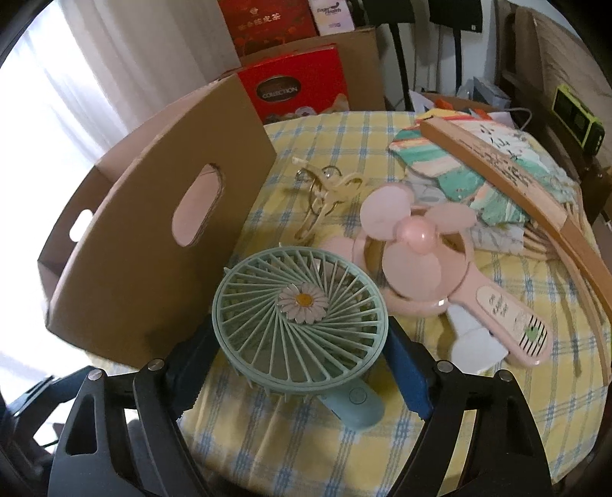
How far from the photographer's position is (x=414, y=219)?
12.2 cm

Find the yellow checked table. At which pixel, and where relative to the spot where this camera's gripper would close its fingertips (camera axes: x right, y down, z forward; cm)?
(337, 149), offset (3.7, -14.8, 10.5)

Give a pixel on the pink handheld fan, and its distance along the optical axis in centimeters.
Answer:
(421, 256), 11.5 centimeters

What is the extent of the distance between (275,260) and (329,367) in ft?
0.202

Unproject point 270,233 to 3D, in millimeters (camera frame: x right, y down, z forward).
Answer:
(-26, -16, 195)

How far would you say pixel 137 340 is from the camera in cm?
10.6

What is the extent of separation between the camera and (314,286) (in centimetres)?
11.1

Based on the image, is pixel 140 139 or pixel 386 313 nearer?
pixel 386 313

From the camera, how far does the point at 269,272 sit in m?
0.120

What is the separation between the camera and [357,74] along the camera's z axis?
47.5 cm

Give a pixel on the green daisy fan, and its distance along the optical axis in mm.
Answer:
(300,314), 99 mm

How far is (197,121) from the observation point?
137mm

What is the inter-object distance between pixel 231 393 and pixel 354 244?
132mm

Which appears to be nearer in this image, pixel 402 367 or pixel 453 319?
pixel 402 367

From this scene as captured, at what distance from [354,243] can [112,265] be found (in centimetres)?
15.0

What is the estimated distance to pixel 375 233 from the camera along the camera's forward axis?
0.134 metres

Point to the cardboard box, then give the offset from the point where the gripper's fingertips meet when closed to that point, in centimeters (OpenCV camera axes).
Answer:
(161,214), offset (-8.5, -6.0, -0.7)

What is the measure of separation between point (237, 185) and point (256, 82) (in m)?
0.457

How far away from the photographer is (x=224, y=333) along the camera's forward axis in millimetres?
90

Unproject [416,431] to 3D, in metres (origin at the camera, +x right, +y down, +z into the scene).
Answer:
(0.064, 0.100, 0.092)

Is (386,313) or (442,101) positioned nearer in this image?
(386,313)
